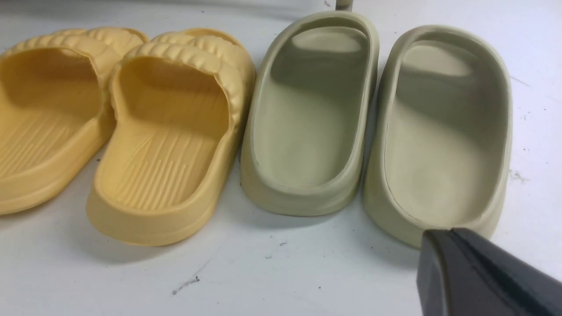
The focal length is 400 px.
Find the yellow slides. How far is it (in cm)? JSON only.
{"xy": [163, 145], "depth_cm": 30.3}
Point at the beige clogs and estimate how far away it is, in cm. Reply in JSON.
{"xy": [439, 131], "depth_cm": 30.4}
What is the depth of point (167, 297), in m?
0.240
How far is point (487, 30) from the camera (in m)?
0.459
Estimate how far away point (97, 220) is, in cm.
25.6
